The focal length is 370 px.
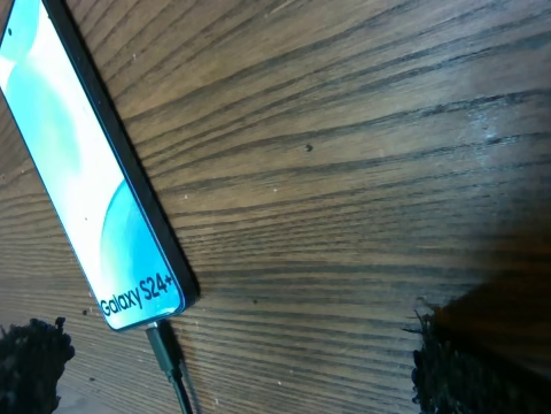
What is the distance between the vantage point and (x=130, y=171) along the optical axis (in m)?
0.14

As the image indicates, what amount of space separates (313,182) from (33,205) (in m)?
0.20

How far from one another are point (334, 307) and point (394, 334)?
0.71 inches

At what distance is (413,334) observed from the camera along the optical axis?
10.3cm

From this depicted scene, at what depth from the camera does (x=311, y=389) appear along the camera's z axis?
12.9 centimetres

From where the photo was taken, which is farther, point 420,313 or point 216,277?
point 216,277

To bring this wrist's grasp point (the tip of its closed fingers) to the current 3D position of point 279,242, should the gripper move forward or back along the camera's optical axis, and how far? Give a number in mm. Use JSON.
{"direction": "forward", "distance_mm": 25}

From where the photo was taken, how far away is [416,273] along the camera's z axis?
3.87 inches

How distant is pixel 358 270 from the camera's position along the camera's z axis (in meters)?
0.11

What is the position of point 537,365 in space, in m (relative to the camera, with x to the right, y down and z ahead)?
(0.059, 0.036, 0.089)

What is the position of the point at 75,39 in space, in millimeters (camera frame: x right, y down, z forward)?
(-83, -69, 147)

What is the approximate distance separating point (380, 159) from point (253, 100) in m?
0.04

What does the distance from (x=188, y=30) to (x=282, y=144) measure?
1.95 inches

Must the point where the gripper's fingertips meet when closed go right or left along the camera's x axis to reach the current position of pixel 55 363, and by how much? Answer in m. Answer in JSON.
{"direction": "left", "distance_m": 0.046}

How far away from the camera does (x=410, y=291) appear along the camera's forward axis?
101 mm

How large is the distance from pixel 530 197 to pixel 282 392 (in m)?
0.10

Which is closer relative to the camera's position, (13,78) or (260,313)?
(260,313)

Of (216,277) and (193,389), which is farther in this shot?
(193,389)

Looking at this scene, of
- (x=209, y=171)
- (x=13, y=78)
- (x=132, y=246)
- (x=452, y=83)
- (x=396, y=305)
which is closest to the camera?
(x=452, y=83)

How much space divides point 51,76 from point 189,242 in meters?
0.10

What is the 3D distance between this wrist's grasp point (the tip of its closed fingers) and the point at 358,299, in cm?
3.6

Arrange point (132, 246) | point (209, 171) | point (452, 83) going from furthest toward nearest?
point (132, 246)
point (209, 171)
point (452, 83)

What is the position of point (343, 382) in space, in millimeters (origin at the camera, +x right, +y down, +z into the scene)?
(22, 56, 120)

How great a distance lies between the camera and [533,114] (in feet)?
0.25

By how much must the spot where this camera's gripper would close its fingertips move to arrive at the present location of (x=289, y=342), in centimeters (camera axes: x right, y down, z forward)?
(1.2, 1.2, 3.4)

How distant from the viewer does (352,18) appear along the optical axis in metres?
0.09

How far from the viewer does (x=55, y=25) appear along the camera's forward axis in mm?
145
